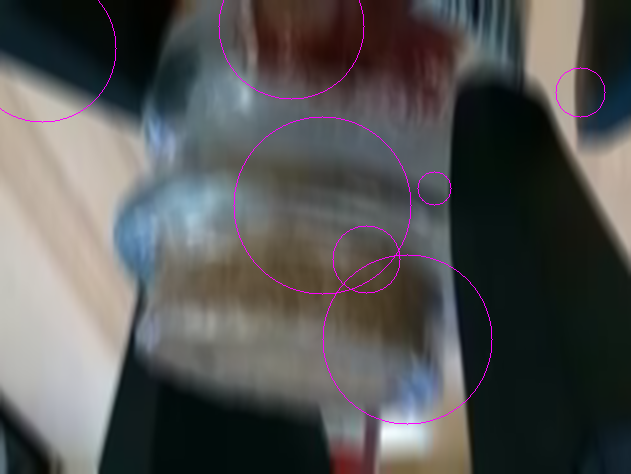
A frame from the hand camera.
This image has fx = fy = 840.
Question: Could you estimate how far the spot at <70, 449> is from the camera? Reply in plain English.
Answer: The depth is 457 mm.

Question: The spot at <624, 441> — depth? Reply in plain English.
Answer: I'd say 62 mm.

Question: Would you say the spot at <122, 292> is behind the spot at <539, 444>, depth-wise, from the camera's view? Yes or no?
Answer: yes

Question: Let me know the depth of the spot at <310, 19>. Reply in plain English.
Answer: Roughly 79 mm.

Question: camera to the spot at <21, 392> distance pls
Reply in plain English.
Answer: I'd say 423 mm.

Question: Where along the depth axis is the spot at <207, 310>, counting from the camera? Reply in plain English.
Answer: I'd estimate 73 mm.

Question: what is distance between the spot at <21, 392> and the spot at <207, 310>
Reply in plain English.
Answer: About 378 mm apart.

